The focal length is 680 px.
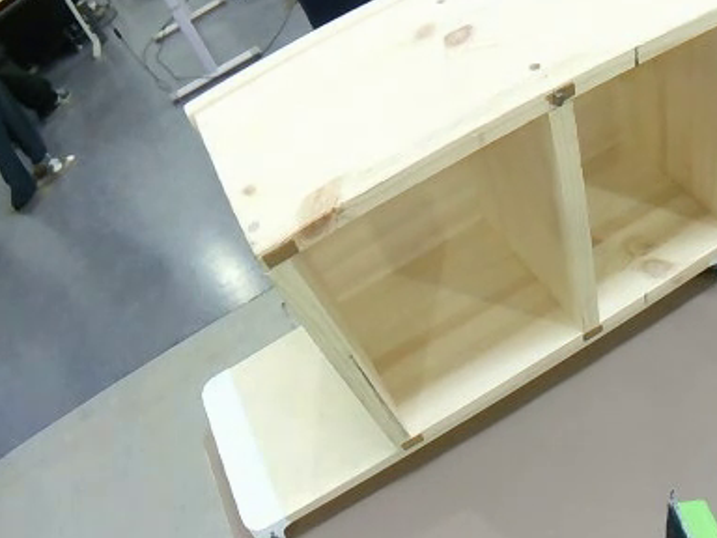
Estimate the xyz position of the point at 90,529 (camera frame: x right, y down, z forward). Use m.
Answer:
(-0.742, 0.685, 1.648)

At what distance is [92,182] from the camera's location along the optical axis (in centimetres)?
272.8

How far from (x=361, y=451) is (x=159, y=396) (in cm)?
138.4

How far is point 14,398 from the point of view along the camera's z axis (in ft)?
6.84

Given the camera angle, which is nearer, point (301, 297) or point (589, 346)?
point (301, 297)

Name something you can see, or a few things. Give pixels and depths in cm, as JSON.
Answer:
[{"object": "table", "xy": [562, 447], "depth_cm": 59.2}]

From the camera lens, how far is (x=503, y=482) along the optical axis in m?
0.59

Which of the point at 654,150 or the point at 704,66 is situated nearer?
the point at 704,66

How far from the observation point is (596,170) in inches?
26.94

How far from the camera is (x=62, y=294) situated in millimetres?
2324

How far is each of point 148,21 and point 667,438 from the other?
3.81m

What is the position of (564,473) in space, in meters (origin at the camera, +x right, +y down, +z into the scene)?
(0.187, 0.185, 0.576)

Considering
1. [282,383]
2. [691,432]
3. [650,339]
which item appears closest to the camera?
[691,432]

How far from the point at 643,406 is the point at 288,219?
0.40 meters

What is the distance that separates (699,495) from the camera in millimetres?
516

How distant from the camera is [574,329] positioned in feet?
1.93

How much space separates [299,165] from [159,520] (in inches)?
57.15

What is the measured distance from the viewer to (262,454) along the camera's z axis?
0.64m
